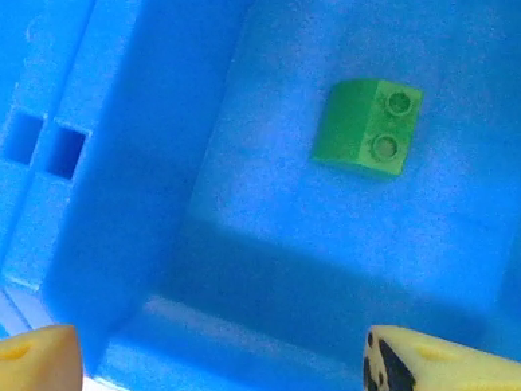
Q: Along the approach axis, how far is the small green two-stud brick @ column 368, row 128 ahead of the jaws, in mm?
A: 103
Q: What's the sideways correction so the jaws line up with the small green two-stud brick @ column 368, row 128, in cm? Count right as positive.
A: 5.2
